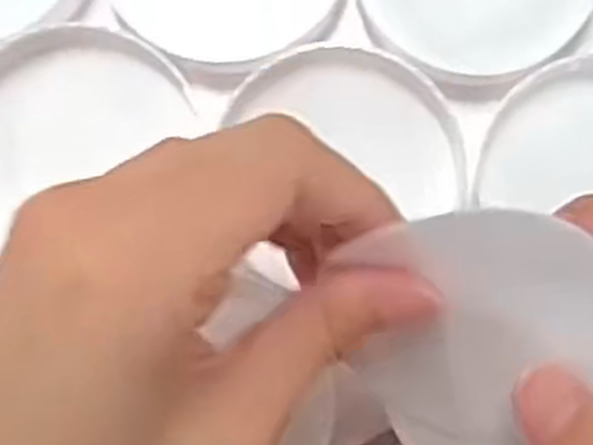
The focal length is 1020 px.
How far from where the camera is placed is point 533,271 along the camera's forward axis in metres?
0.22

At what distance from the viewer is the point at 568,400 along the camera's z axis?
0.22 m

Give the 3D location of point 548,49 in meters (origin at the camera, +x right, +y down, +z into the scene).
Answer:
(0.081, -0.055, 0.321)

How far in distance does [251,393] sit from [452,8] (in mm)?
163

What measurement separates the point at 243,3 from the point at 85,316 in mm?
167

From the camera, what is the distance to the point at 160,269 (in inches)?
7.36

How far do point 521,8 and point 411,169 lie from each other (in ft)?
0.21

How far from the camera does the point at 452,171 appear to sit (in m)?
0.32

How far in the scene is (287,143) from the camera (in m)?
0.21

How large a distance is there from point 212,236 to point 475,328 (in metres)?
0.07

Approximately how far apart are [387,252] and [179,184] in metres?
0.05

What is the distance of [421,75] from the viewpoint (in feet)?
1.04

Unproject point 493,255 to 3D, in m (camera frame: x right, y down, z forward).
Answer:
(0.043, 0.007, 0.220)

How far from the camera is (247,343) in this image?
8.76 inches

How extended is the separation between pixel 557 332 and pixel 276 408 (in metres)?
0.07

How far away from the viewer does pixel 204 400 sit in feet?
0.70

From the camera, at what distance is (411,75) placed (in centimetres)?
31.9

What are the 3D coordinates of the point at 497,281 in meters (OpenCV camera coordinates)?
(0.045, 0.013, 0.224)
